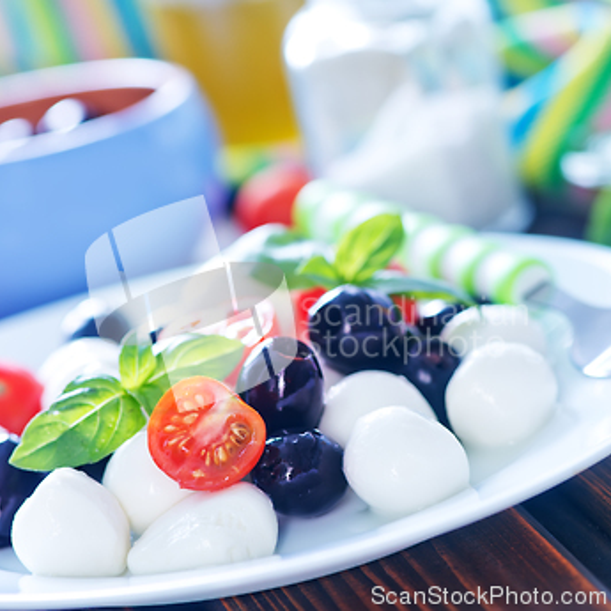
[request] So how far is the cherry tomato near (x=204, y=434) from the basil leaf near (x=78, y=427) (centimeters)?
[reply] 3.0 centimetres
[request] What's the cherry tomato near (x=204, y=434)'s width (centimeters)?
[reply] 2.3 centimetres
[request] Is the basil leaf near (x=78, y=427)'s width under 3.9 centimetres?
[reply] yes
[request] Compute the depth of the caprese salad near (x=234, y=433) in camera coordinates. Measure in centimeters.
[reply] 28.3 centimetres
